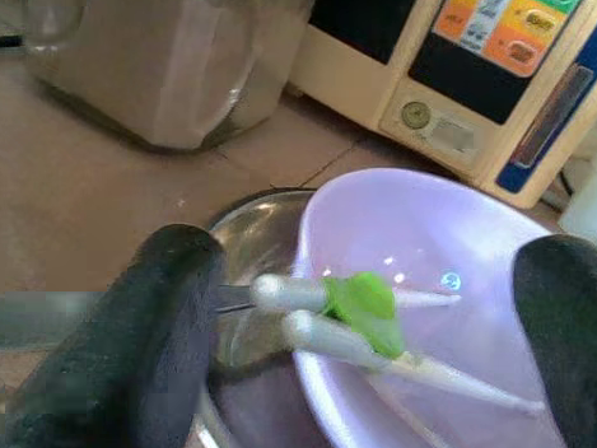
Say whether point (x=13, y=27) sits closer to the lens than point (x=353, y=316) does.
No.
What's the distance from my viewpoint to point (x=596, y=166)? Answer in inches.
15 in.
Let me know the depth of point (x=36, y=139). Answer in inches.
10 in.
Tell me the distance from the viewpoint to point (x=357, y=439). Answer in inches.
5 in.
How much distance separates the camera from point (x=430, y=182)? Answer in inches.
8 in.
Could you estimate how far point (x=168, y=313) is from the camera? Answer in inches.
3 in.
How much distance lies between point (x=353, y=316) and point (x=168, y=313), point to point? Answer in inches.
2 in.
